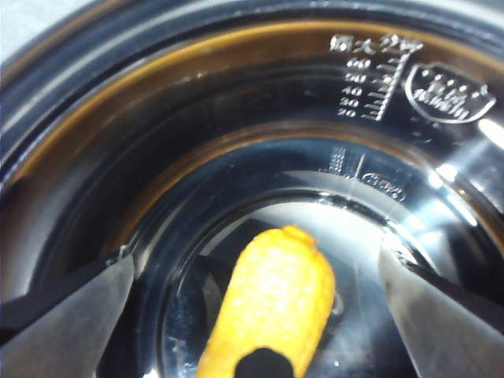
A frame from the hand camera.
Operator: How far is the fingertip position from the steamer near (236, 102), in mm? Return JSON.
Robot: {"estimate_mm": 61}
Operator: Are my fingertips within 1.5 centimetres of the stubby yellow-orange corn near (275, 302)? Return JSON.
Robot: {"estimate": false}
